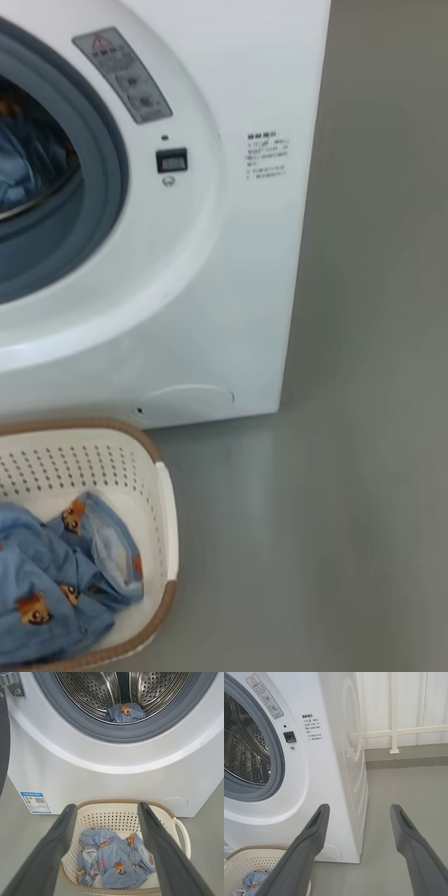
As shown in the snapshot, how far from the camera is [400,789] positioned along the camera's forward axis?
0.813 metres

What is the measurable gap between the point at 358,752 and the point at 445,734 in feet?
2.856

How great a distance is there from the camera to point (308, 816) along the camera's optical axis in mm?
424

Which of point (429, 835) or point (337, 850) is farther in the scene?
point (429, 835)

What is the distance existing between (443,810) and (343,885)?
511 mm

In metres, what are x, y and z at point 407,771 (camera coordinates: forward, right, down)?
(0.953, 0.459, -0.083)

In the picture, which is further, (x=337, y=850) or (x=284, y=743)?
(x=337, y=850)

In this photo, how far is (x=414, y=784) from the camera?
0.818 metres

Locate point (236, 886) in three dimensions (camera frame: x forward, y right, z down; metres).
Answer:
(0.515, -0.317, 0.328)

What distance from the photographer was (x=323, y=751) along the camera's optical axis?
0.303 metres

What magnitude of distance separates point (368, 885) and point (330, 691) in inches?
20.62

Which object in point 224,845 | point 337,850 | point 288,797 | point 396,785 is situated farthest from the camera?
point 396,785

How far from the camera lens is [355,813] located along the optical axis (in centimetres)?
45.3

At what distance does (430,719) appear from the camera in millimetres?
937

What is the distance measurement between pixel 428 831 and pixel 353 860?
31.1 cm

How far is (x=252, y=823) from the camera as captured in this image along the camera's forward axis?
1.652 ft

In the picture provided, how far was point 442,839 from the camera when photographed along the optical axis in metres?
0.516

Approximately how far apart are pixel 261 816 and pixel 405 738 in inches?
41.17

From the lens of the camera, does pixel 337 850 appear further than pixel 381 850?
No

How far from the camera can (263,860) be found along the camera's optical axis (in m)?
0.551

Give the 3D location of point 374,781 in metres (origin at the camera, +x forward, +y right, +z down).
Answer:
(0.934, 0.237, -0.014)

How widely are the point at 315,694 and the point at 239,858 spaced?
1.826 feet

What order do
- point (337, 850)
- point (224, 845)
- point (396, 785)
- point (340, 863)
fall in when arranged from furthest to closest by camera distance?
point (396, 785) > point (224, 845) > point (340, 863) > point (337, 850)
